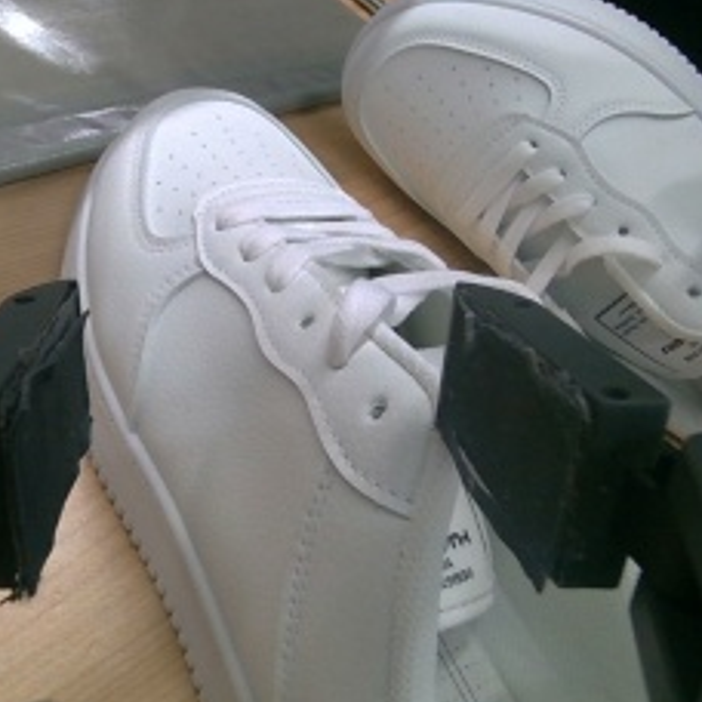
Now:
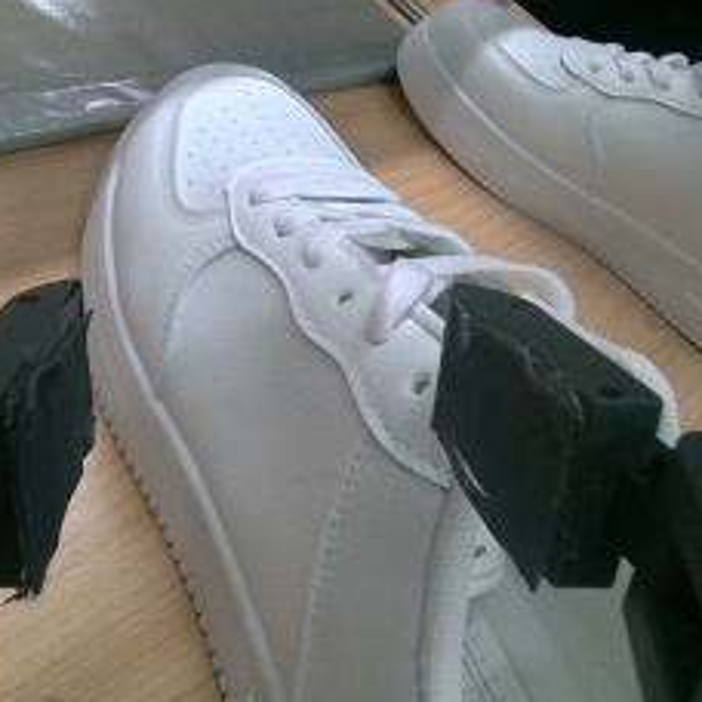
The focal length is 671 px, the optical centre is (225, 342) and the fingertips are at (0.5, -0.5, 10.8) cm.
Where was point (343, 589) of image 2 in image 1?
[311, 624]
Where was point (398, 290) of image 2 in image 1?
[357, 313]
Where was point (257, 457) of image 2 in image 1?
[227, 488]
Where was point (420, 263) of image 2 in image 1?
[381, 282]
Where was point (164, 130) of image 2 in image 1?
[134, 159]
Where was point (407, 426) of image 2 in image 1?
[366, 453]
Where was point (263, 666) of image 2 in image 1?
[238, 693]
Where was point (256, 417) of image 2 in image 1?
[225, 447]
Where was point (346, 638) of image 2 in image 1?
[316, 676]
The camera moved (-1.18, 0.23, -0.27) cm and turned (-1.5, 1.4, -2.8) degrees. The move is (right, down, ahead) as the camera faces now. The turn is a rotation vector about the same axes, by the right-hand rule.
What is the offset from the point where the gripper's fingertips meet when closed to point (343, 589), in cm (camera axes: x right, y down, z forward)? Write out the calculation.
Same point in image 1: (311, 624)
Lens distortion: small
Corrected for the turn = (311, 624) rotated by (1.5, -1.4, 2.8) degrees = (280, 606)
Shift in x = 280 − 343 = -63 px
Pixels from centre = 280 − 225 = 55 px
Depth = (focal length × move right − pixels from centre × move ahead) / shift = (671 × (-1.18) − 55 × (-0.27)) / (-63) = (-791.78 − (-14.85)) / (-63) = -776.93 / (-63) = 12.3 cm
Right of the camera = (x − centre x) × depth / focal length = (343 − 225) × 12.3 / 671 = 2.2 cm
Down from the camera = (y − centre y) × depth / focal length = (589 − 342) × 12.3 / 671 = 4.5 cm
From the fingertips = (right, down, depth) − fingertips = (2.2, 4.5, 12.3) − (0.5, -0.5, 10.8) = (1.7, 5.0, 1.5) cm
Would the fingertips close on that exact spot? no
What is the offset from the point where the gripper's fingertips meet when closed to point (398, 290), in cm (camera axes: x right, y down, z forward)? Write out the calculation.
Same point in image 1: (357, 313)
Lens distortion: small
Corrected for the turn = (357, 313) rotated by (1.5, -1.4, 2.8) degrees = (342, 302)
Shift in x = 342 − 398 = -56 px
Pixels from centre = 342 − 225 = 117 px
Depth = (focal length × move right − pixels from centre × move ahead) / shift = (671 × (-1.18) − 117 × (-0.27)) / (-56) = (-791.78 − (-31.59)) / (-56) = -760.19 / (-56) = 13.6 cm
Right of the camera = (x − centre x) × depth / focal length = (398 − 225) × 13.6 / 671 = 3.5 cm
Down from the camera = (y − centre y) × depth / focal length = (290 − 342) × 13.6 / 671 = -1.1 cm
From the fingertips = (right, down, depth) − fingertips = (3.5, -1.1, 13.6) − (0.5, -0.5, 10.8) = (3.0, -0.6, 2.8) cm
Would the fingertips close on that exact spot? no
